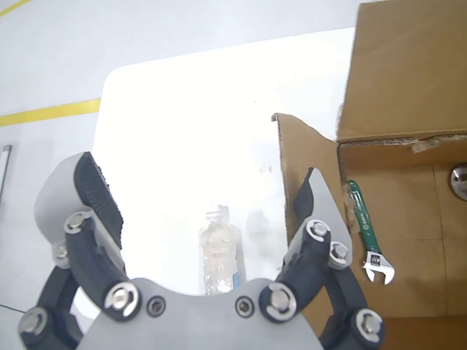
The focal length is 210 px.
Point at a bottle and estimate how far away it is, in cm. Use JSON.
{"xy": [219, 250], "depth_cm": 37.1}
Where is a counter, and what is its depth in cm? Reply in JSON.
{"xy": [192, 111], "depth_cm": 45.6}
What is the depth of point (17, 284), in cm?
123.5
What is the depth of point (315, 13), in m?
1.09
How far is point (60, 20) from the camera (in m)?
1.73
